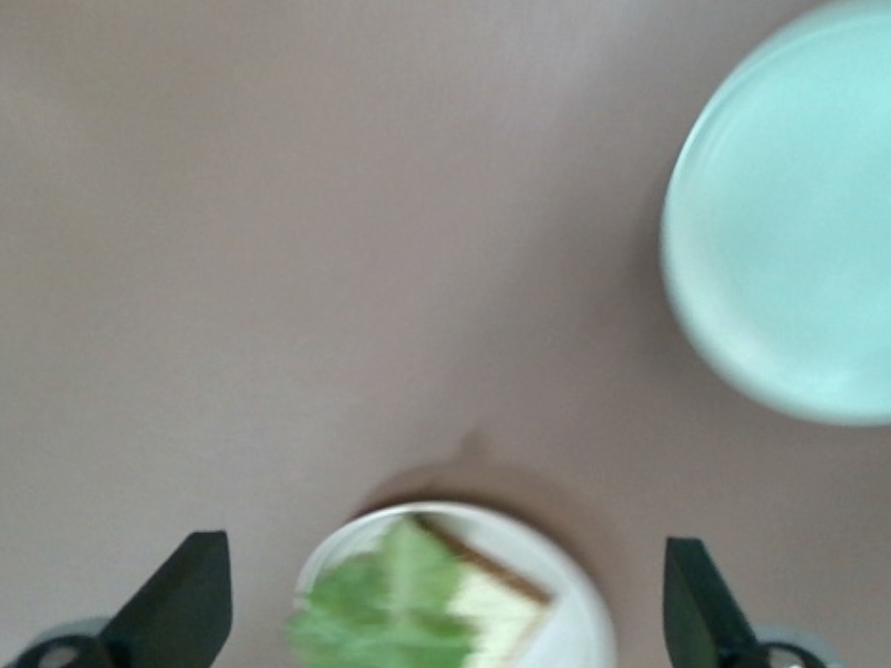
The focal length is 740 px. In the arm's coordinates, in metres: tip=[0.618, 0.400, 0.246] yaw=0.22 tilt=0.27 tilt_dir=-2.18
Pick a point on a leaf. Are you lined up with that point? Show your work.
Leaf: pixel (376, 638)
Where the gripper would land: (571, 261)
Error right in the image ≈ -0.113 m
Error up in the image ≈ -0.239 m
Image right, in the arm's axes = (cos(yaw), sin(yaw)) = (cos(0.22), sin(0.22)) = (0.976, 0.218)
Image up, in the arm's axes = (-sin(yaw), cos(yaw)) = (-0.218, 0.976)
Move = error right × image right + error up × image up = -0.113 × (0.976, 0.218) + (-0.239) × (-0.218, 0.976) = (-0.058, -0.258) m
New position = tip + move = (0.618, 0.400) + (-0.058, -0.258) = (0.560, 0.142) m
Length of the move = √((-0.058)² + (-0.258)²) = 0.264 m
Lined up (within 0.02 m)? 0.264 ≥ 0.02, so no
